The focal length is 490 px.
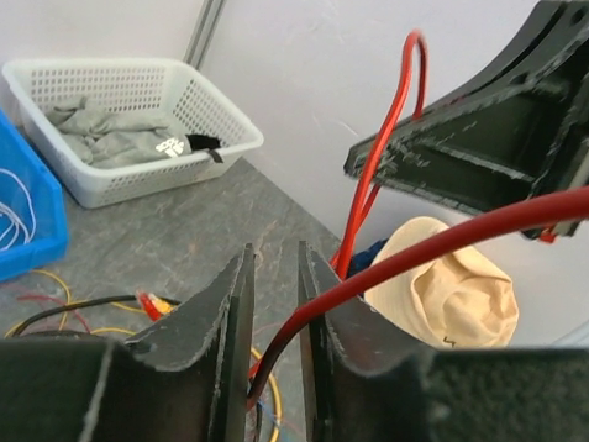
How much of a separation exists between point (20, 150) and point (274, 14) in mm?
521

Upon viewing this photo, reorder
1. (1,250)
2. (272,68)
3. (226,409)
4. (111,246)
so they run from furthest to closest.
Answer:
(272,68) > (111,246) > (1,250) > (226,409)

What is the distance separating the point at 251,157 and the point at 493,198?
78.4cm

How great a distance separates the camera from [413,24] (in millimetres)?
753

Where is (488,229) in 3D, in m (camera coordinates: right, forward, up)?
(0.030, 0.077, -0.001)

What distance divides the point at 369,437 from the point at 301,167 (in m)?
0.909

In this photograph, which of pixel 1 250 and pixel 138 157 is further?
pixel 138 157

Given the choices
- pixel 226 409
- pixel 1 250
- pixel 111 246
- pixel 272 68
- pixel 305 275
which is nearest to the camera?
pixel 226 409

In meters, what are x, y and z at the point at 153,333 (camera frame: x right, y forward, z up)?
(-0.024, 0.082, -0.019)

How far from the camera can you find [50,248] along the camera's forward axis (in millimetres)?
548

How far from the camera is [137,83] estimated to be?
0.852 metres

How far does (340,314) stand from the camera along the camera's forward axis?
9.1 cm

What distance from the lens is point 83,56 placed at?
773 mm

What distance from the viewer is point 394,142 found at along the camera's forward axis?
0.219 metres

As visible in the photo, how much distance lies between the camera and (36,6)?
65.1 centimetres

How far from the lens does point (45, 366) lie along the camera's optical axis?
3.3cm

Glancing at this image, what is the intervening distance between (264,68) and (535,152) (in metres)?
0.769

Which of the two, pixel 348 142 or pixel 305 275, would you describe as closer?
pixel 305 275

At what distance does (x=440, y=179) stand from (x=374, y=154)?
37 millimetres

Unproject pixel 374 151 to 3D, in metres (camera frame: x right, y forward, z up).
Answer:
(0.035, 0.213, 0.031)

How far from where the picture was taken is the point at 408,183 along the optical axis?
0.744 ft

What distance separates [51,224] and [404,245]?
497 mm

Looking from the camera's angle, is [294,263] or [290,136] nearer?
[294,263]
